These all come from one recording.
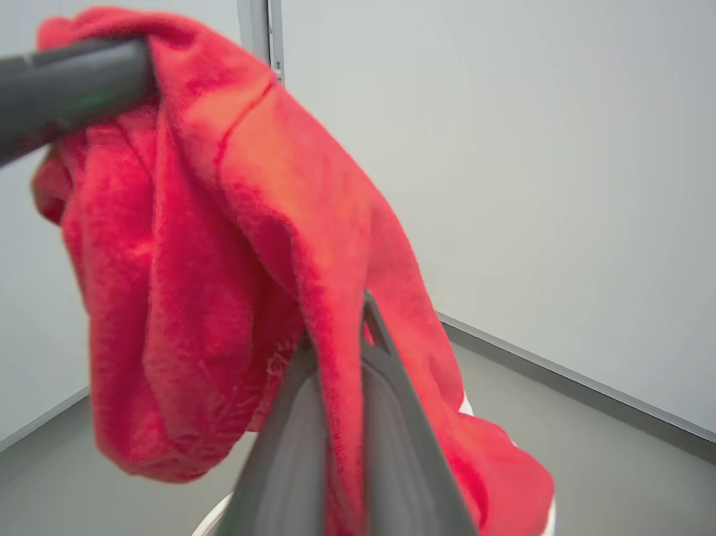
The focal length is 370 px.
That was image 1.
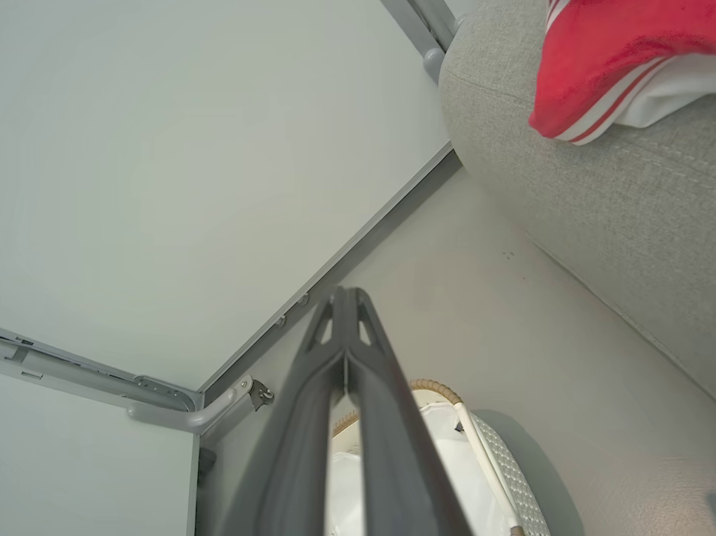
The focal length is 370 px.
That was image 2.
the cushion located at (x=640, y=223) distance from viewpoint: 21.4 cm.
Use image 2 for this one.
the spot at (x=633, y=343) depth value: 44.3 cm.
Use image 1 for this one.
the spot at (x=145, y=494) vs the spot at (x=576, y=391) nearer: The spot at (x=145, y=494).
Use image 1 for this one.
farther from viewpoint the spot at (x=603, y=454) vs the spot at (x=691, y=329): The spot at (x=603, y=454).
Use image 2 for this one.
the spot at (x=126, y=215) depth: 64.8 cm.
